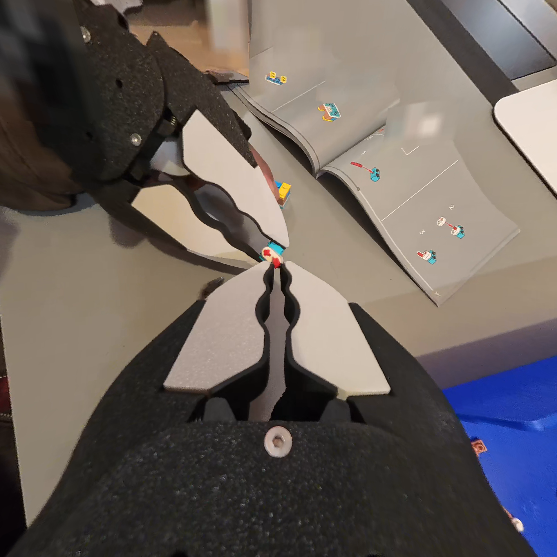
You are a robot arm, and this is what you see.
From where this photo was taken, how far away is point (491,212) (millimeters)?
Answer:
Maybe 245 millimeters.
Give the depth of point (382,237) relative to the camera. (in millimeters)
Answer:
It's about 237 millimeters away.
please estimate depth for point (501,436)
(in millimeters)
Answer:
I'd estimate 191 millimeters.
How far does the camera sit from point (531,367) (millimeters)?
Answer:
Around 195 millimeters.
